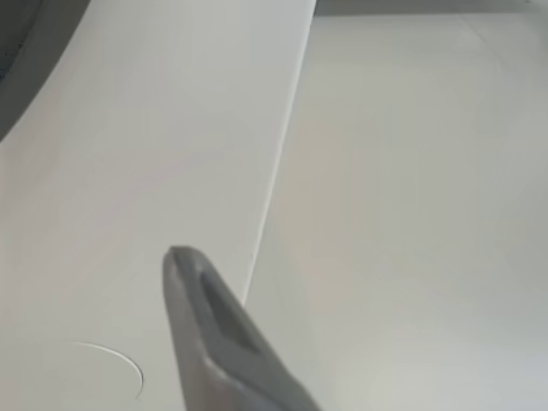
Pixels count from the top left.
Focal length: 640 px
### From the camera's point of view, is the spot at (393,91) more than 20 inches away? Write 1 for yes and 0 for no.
1

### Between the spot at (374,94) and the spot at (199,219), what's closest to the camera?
spot at (199,219)

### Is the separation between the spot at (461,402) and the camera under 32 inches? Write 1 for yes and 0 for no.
1

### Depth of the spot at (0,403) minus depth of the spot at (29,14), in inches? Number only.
6.9

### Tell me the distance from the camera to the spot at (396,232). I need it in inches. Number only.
27.3

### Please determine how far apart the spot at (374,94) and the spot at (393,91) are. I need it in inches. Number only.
1.0

